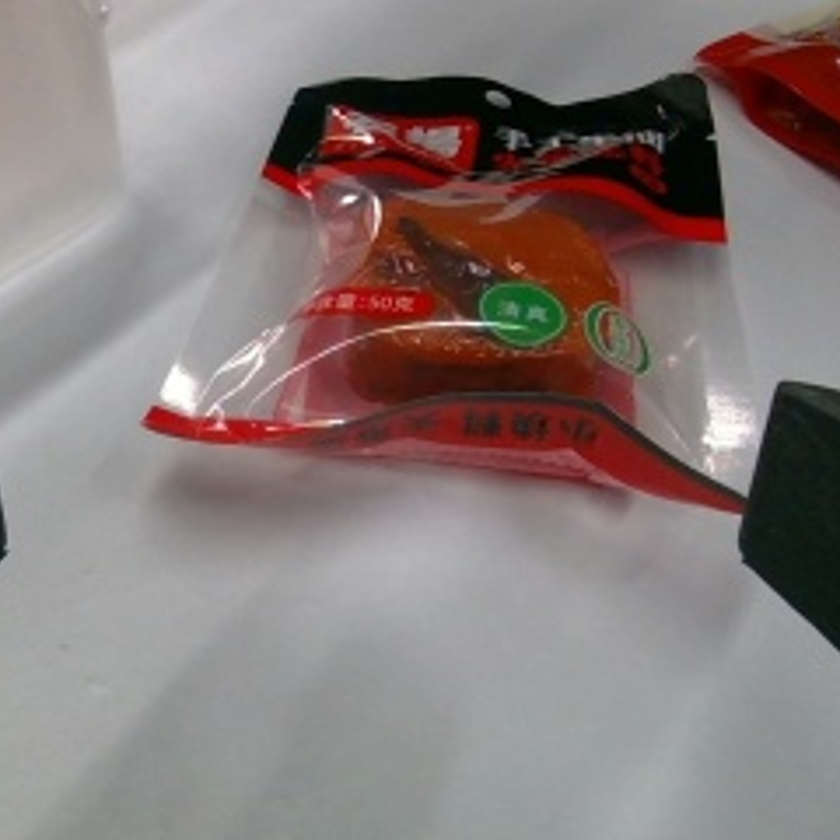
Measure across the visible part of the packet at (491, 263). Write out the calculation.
Real span ≈ 12.6 cm
Edges: (239, 231), (729, 295)
Span in pixels = √((729 − 239)² + (295 − 231)²) = 494 px
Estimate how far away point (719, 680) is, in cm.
13.4
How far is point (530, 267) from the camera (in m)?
0.16
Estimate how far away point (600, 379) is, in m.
0.14
